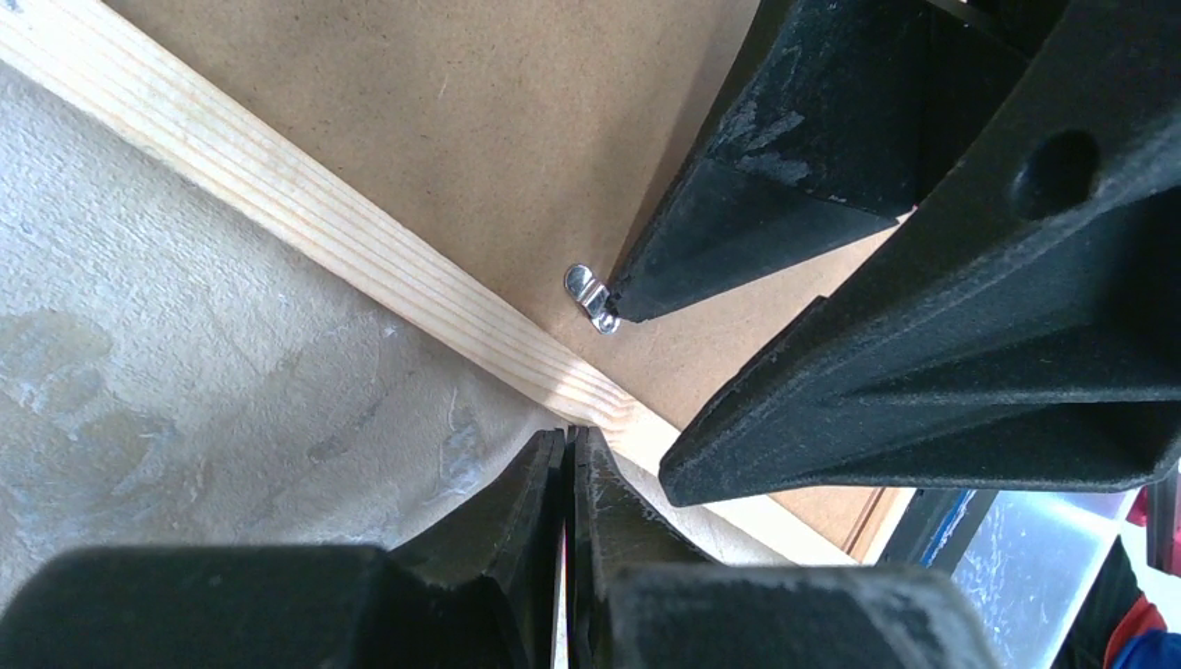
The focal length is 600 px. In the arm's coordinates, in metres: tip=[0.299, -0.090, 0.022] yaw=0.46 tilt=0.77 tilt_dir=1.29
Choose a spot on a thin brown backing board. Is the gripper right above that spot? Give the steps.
Thin brown backing board: pixel (502, 114)
Spot straight below the gripper: (535, 418)
Error right in the image ≈ -0.013 m
Error up in the image ≈ 0.076 m
Image right, in the arm's axes = (cos(yaw), sin(yaw)) = (cos(0.46), sin(0.46)) = (0.896, 0.444)
Image up, in the arm's axes = (-sin(yaw), cos(yaw)) = (-0.444, 0.896)
Move = error right × image right + error up × image up = -0.013 × (0.896, 0.444) + 0.076 × (-0.444, 0.896) = (-0.045, 0.062) m
Target = tip + move = (0.299, -0.090) + (-0.045, 0.062) = (0.254, -0.028) m
Length of the move = √((-0.045)² + 0.062²) = 0.077 m
Lined up (within 0.02 m)? 0.077 ≥ 0.02, so no
